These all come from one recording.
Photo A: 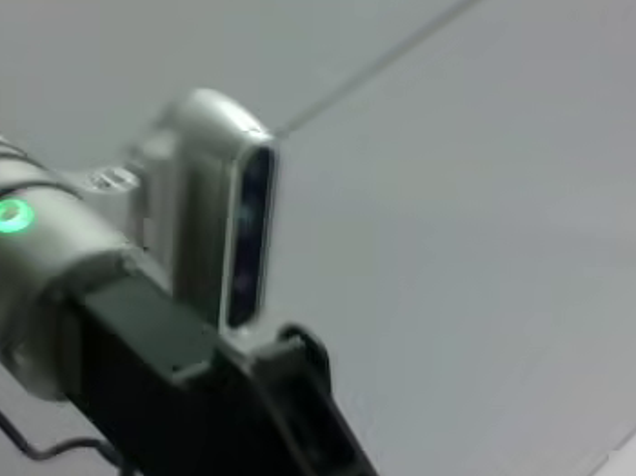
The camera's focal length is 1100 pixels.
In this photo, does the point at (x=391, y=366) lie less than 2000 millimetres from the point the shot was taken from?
yes

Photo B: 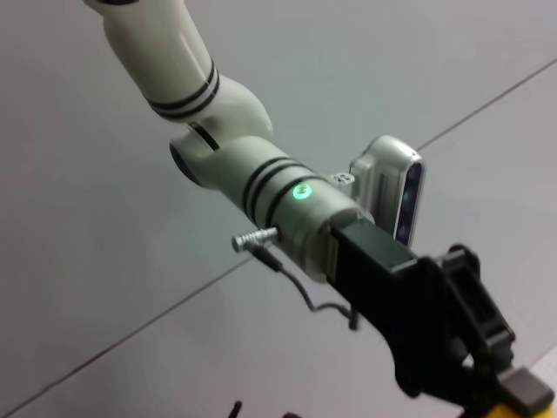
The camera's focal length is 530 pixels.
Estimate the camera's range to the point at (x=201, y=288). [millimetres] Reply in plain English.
From where the picture was taken, the point at (x=201, y=288) is about 616 millimetres away.

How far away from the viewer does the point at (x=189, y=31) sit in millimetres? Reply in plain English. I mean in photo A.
The point at (x=189, y=31) appears at a camera distance of 653 millimetres.

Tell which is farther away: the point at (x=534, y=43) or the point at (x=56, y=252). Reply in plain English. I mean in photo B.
Of the two, the point at (x=534, y=43) and the point at (x=56, y=252), the farther is the point at (x=534, y=43).

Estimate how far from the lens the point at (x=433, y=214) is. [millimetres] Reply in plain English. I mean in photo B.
The range from the camera to the point at (x=433, y=214) is 706 millimetres.

